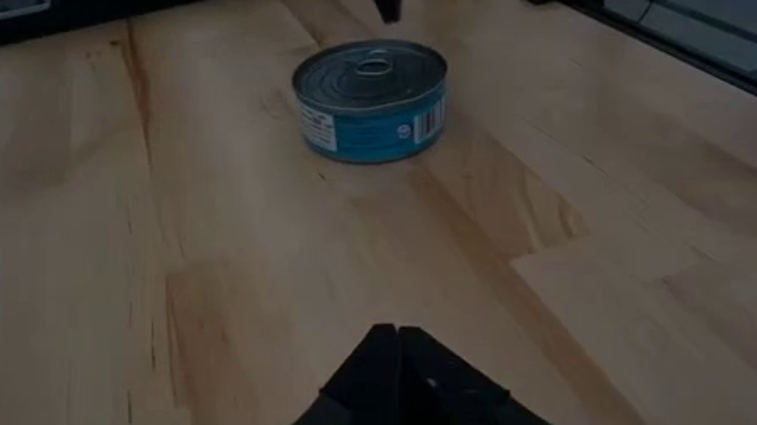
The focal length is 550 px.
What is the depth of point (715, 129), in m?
0.29
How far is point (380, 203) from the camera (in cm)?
26.8
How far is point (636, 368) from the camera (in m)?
0.19
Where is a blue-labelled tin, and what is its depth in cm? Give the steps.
Pixel: (370, 85)
Opposite edges: (300, 102), (444, 102)
Apparent size = 444 - 300 = 144 px
Actual size ≈ 7.6 cm
Depth = focal length × actual size / apparent size = 550 × 7.6 / 144 = 29.0 cm
